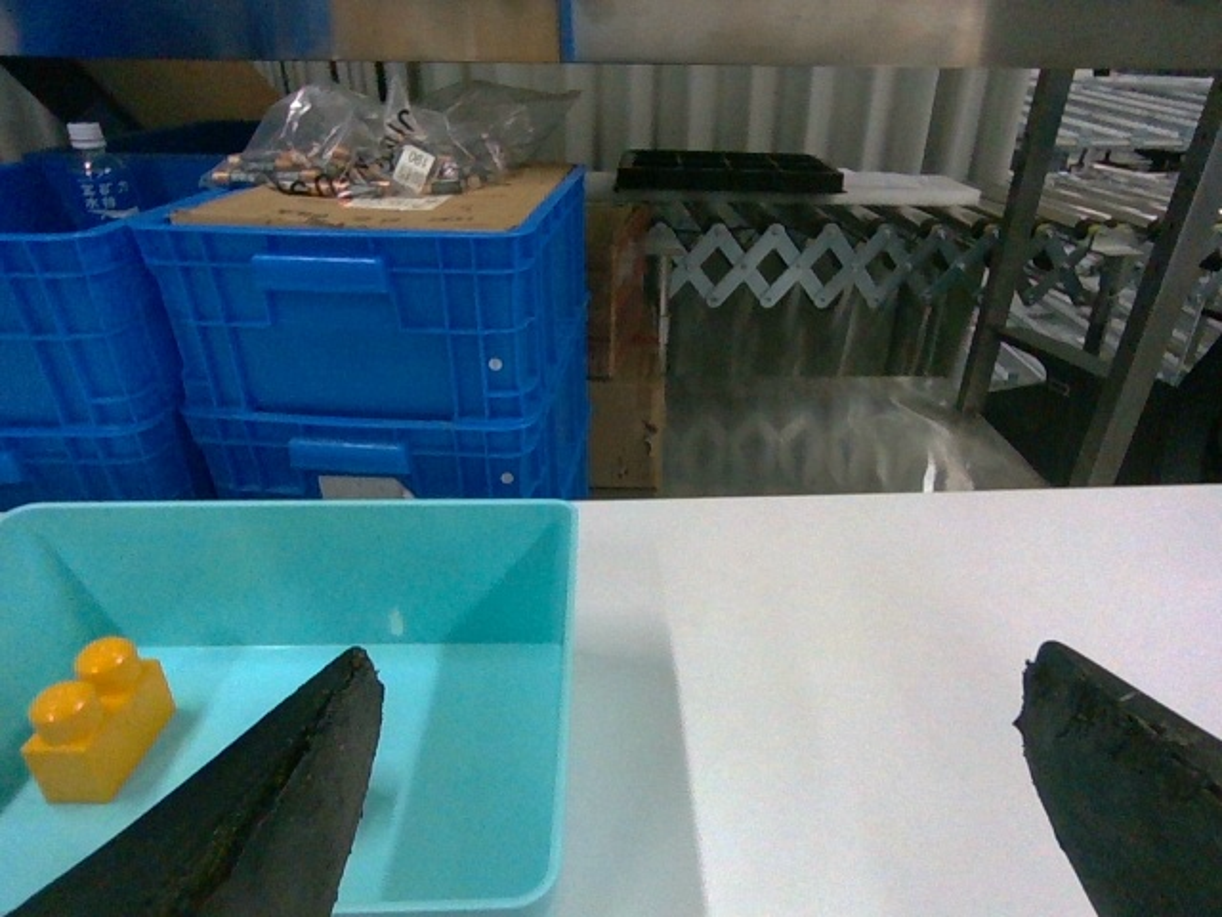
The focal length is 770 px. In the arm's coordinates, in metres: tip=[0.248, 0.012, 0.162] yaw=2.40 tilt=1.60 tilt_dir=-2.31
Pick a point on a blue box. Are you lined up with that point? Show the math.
Blue box: at (455, 612)
Spot straight below the gripper: below the picture
Gap right in the picture ≈ -0.109 m
Gap up in the picture ≈ 0.286 m
Picture right, in the arm's axes = (cos(yaw), sin(yaw)) = (cos(2.40), sin(2.40)) = (-0.737, 0.675)
Picture up, in the arm's axes = (-sin(yaw), cos(yaw)) = (-0.675, -0.737)
Move = gap right × picture right + gap up × picture up = -0.109 × (-0.737, 0.675) + 0.286 × (-0.675, -0.737) = (-0.113, -0.284) m
Target = tip + move = (0.248, 0.012) + (-0.113, -0.284) = (0.135, -0.272) m
Length of the move = √((-0.113)² + (-0.284)²) = 0.306 m
Lined up (within 0.02 m)? 0.306 ≥ 0.02, so no
